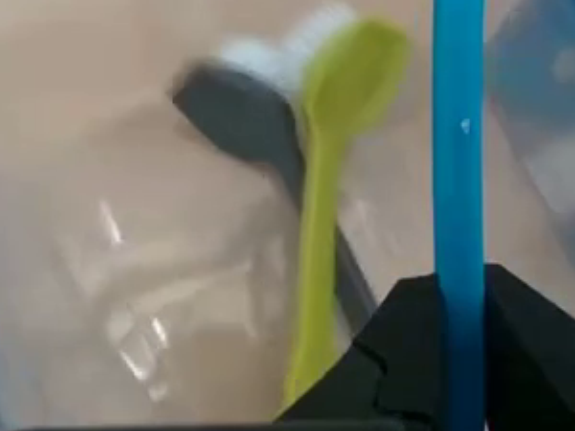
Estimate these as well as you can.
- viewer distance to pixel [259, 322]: 25.1 cm
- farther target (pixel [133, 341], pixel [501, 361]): Pixel [133, 341]
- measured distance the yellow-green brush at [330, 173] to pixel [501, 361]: 17.4 cm
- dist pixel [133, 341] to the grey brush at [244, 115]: 9.7 cm
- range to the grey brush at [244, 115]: 26.2 cm
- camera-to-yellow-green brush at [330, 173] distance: 24.8 cm
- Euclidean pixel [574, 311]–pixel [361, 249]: 10.1 cm
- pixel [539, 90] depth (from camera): 25.8 cm
